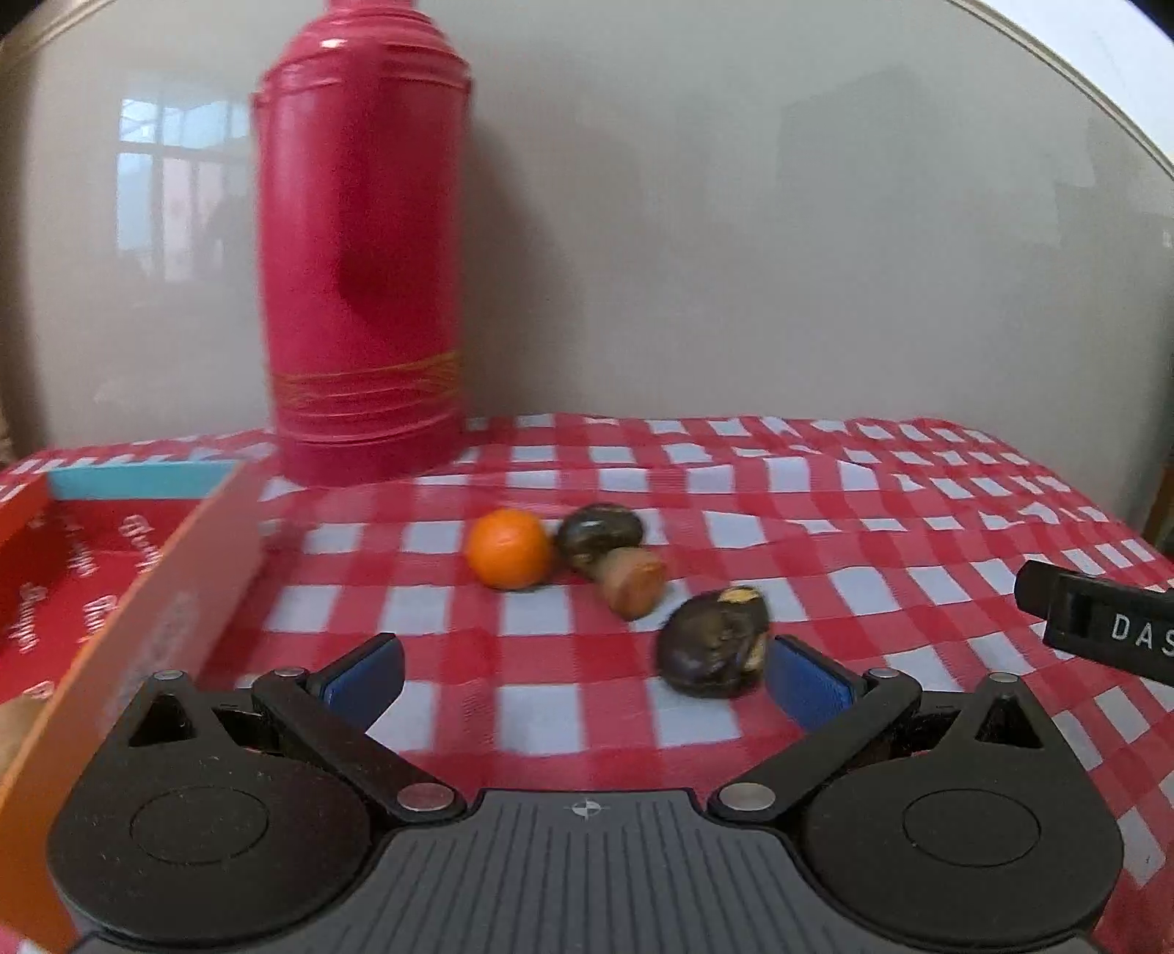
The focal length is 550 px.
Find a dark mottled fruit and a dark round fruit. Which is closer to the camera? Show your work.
Dark mottled fruit: at (712, 644), depth ≈ 19.7 cm
Dark round fruit: at (599, 534), depth ≈ 25.2 cm
Comparison: 19.7 < 25.2
Closer to the camera: dark mottled fruit
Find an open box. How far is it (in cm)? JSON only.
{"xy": [184, 580], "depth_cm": 17.7}
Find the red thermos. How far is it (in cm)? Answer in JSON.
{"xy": [364, 257], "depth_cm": 27.4}
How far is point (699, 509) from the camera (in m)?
0.332
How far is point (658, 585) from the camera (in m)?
0.241
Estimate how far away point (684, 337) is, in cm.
48.1
